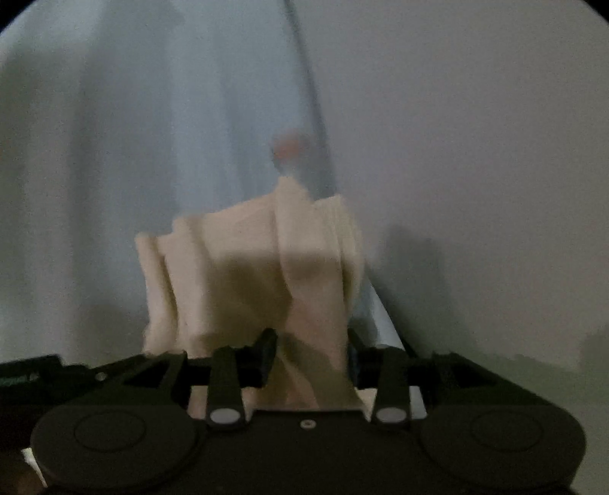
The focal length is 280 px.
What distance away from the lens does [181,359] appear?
0.08 metres

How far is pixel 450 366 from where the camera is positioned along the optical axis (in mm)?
76

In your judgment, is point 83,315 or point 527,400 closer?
point 527,400

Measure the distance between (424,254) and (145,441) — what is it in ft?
0.64

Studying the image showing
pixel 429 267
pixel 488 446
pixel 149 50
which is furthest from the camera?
pixel 149 50

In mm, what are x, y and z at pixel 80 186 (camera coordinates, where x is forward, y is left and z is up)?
(260, 290, 97)

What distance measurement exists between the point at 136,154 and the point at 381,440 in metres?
0.39

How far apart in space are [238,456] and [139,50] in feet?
1.50

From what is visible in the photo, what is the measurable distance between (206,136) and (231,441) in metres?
0.37

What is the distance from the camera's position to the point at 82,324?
0.28 m

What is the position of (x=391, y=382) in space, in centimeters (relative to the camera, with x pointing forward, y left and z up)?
(7.0, -2.2, -3.3)

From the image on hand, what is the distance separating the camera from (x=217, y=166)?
0.34 m

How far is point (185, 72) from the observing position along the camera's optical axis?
0.965ft

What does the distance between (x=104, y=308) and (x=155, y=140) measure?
0.767 ft

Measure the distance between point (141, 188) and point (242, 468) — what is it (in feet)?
1.21

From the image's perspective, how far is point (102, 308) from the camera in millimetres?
303

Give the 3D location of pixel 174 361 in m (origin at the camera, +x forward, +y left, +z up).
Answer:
(0.081, 0.044, -0.032)

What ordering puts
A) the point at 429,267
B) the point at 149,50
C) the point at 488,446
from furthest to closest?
the point at 149,50 > the point at 429,267 > the point at 488,446

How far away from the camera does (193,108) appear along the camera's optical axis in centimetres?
31.1

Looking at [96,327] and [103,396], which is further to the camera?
[96,327]

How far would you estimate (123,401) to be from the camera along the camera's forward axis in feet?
0.17

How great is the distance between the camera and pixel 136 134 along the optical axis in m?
0.29
